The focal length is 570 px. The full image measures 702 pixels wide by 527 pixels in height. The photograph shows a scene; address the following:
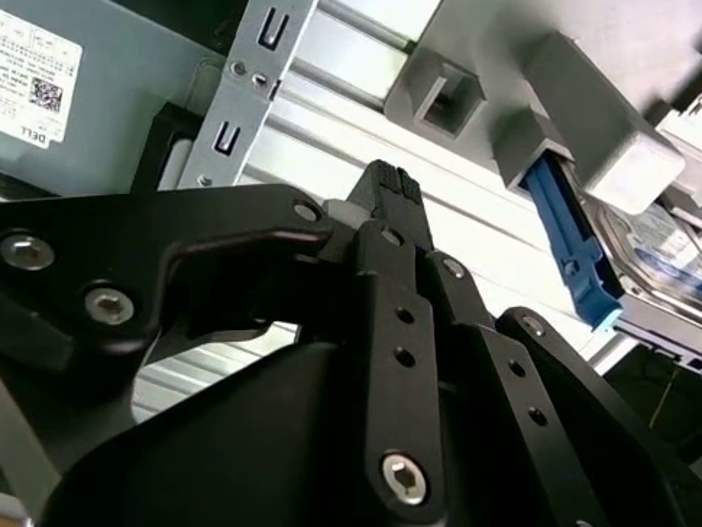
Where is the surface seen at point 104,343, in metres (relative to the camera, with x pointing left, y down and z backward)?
(0.029, 0.009, -0.068)

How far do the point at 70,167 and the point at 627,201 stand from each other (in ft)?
0.680

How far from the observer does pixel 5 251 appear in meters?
0.071

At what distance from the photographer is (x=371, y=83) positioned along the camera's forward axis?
34.0 cm

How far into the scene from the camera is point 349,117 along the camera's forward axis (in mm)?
354

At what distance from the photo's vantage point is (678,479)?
0.091 meters

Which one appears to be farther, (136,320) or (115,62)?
(115,62)

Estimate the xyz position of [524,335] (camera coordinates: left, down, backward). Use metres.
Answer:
(-0.035, 0.014, -0.116)

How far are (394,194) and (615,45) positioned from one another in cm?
23.7

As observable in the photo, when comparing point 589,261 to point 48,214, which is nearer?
point 48,214

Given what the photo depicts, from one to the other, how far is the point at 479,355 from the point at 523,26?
10.64 inches

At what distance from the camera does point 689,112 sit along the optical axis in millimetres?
324

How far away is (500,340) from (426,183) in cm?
28.7

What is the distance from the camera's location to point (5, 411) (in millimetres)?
69

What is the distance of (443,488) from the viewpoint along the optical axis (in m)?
0.067

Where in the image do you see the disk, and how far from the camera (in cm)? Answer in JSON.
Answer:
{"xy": [663, 272], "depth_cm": 25.9}

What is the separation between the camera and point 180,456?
2.53 inches

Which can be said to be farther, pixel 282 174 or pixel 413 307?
pixel 282 174
